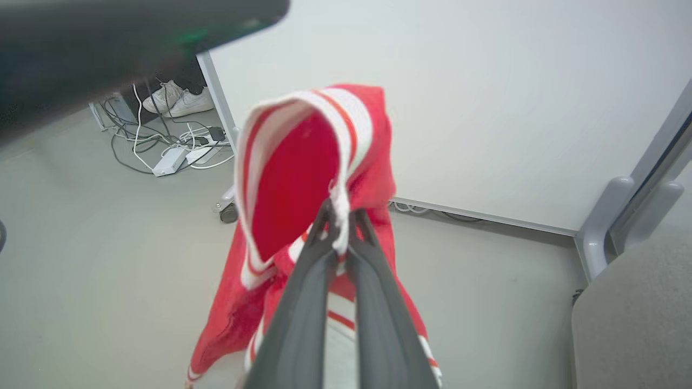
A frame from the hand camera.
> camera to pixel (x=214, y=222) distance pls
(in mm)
837 mm
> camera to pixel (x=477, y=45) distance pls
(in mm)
444 mm
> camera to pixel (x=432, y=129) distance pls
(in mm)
570 mm
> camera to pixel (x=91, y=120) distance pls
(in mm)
1732 mm
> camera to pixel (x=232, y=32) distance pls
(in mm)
77 mm
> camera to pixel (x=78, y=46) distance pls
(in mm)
65 mm
